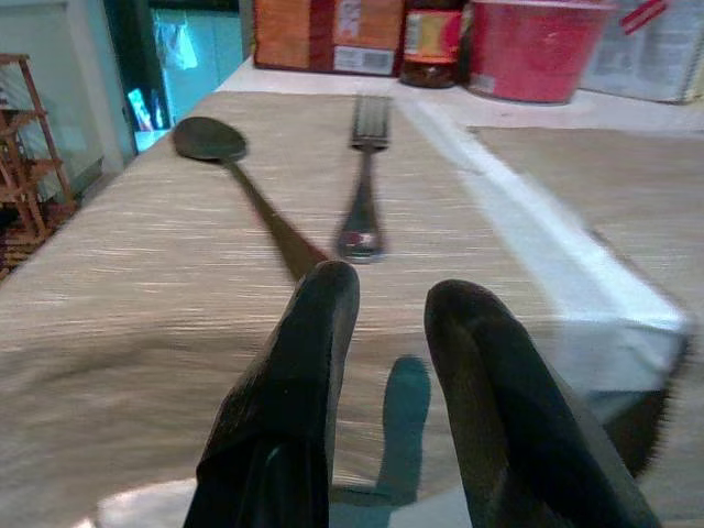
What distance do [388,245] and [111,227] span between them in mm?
111

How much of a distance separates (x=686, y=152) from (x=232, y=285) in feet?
1.052

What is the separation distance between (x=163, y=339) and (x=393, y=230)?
9.8 centimetres

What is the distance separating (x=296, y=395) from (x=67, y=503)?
0.155m

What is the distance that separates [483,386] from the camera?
0.068 m

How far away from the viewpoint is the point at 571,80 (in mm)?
414

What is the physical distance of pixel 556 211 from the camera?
0.692 feet

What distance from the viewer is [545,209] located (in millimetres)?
213

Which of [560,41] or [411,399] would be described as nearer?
[411,399]

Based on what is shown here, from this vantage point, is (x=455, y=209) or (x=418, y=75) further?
(x=418, y=75)

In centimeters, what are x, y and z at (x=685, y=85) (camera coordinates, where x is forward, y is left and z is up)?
(43.3, -32.0, 17.3)

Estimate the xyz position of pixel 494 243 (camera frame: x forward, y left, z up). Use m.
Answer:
(0.182, -0.056, 0.008)

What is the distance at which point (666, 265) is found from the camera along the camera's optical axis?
174 mm

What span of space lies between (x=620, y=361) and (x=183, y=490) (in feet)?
0.564

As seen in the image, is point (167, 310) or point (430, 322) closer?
point (430, 322)

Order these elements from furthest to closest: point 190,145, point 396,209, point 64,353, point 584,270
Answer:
point 190,145 > point 396,209 > point 584,270 > point 64,353

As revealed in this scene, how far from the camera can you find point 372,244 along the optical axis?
174mm

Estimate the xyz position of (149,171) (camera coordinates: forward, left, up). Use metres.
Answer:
(0.226, 0.107, 0.047)

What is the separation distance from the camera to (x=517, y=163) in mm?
270

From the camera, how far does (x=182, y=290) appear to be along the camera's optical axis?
0.146 m

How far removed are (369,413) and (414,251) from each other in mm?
63

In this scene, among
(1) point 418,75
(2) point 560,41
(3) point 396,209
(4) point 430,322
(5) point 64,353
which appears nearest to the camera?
(4) point 430,322

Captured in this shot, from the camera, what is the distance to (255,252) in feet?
0.548
